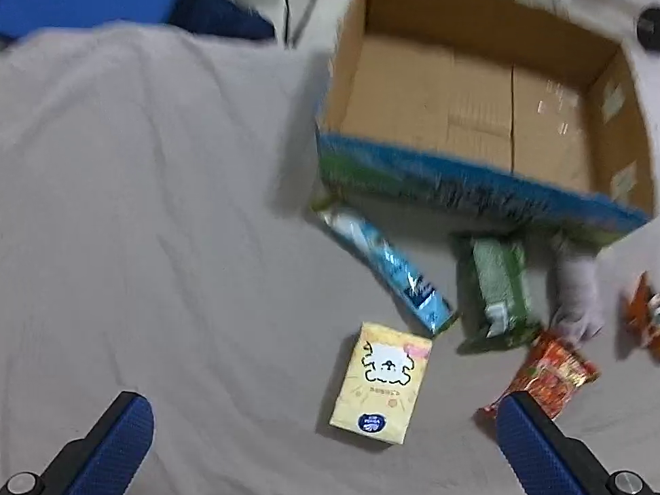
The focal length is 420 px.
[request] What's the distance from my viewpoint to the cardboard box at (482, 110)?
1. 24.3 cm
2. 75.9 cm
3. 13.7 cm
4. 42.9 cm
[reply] 4
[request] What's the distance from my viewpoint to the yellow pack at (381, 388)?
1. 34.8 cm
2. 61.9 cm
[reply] 1
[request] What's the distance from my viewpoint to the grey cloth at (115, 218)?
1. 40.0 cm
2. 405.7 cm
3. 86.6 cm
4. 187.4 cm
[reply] 1
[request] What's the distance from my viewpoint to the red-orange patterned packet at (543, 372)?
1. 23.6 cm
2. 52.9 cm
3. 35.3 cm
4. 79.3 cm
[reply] 3
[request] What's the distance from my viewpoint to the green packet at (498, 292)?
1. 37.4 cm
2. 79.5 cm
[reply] 1
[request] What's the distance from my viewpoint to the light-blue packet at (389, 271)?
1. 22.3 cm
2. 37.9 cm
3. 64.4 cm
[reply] 2
